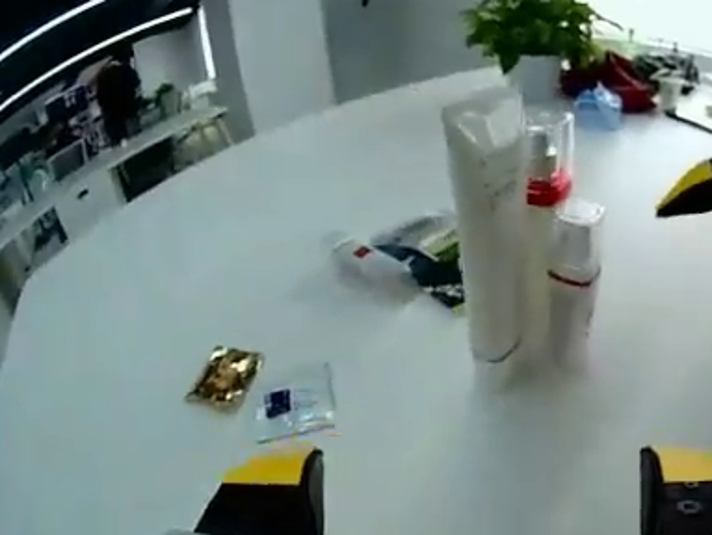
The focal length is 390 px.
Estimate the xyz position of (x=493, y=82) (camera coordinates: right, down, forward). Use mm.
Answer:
(417, -620, 1144)

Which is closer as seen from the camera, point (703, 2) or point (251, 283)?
point (251, 283)

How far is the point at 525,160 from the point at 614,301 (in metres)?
0.181

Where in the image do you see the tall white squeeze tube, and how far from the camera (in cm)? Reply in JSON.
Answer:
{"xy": [487, 227], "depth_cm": 17.7}

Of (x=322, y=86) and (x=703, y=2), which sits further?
(x=322, y=86)

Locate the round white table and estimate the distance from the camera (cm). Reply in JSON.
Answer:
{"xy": [210, 292], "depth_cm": 44.1}

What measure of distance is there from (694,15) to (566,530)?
2367 millimetres

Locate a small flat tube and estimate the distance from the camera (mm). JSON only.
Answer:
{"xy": [363, 260], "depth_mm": 366}

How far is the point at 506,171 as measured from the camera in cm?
17.1

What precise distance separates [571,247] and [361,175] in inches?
18.24

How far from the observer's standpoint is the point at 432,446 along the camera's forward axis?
22.6 cm

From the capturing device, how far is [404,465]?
0.221 m

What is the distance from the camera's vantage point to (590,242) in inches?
7.18

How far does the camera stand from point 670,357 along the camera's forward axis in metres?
0.215

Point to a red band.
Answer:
(567, 281)

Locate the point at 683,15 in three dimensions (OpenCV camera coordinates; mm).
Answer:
(1554, -1402, 1205)

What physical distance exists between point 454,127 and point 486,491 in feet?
0.634

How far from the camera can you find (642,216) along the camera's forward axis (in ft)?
1.197

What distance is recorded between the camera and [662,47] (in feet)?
3.472

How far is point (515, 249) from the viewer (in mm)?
192

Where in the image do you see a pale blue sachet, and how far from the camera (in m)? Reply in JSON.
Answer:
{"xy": [290, 400], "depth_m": 0.287}

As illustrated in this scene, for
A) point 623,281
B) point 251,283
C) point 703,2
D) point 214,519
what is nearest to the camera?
point 214,519

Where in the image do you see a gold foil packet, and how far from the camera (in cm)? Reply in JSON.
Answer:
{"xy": [225, 374], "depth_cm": 32.7}
